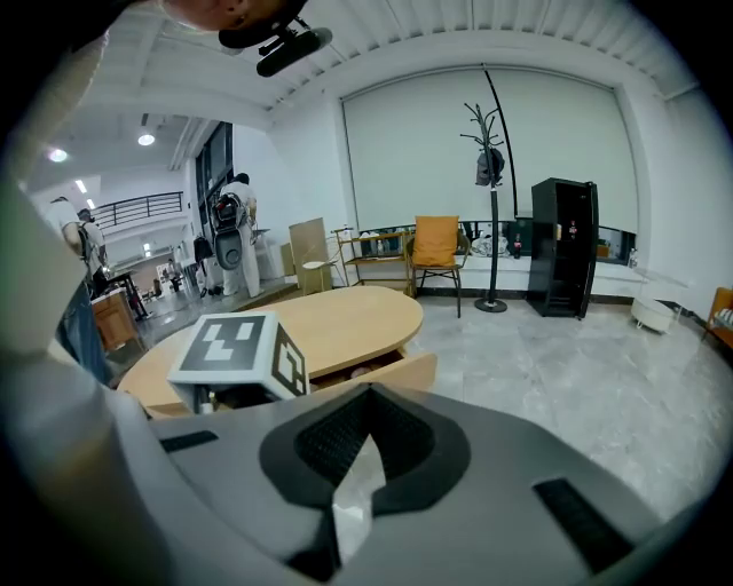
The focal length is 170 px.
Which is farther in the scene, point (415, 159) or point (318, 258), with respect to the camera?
point (318, 258)

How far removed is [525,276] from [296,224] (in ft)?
8.725

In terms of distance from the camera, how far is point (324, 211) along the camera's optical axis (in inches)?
74.02

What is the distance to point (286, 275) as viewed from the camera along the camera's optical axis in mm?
2443

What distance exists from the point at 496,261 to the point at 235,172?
4146 mm

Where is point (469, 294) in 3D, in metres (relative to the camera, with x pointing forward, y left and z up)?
(1.568, -0.969, 0.025)

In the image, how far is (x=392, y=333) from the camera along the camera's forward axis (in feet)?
1.210

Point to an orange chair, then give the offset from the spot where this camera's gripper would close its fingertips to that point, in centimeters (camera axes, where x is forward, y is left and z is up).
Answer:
(435, 242), offset (127.1, -56.0, 52.2)

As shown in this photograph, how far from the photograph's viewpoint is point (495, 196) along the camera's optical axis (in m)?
1.035

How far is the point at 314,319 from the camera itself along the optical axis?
48.3 cm

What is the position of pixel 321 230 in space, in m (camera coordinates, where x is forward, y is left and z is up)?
(1.982, 0.601, 0.813)

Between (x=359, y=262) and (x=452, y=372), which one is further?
(x=359, y=262)

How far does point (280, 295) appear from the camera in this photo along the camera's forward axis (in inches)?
79.64

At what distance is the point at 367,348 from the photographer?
328 mm

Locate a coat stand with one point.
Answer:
(490, 166)

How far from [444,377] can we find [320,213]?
2057mm

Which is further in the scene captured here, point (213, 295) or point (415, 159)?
point (213, 295)

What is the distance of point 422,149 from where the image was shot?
1.388m

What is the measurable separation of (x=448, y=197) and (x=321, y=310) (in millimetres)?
1670

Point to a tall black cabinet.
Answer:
(564,246)
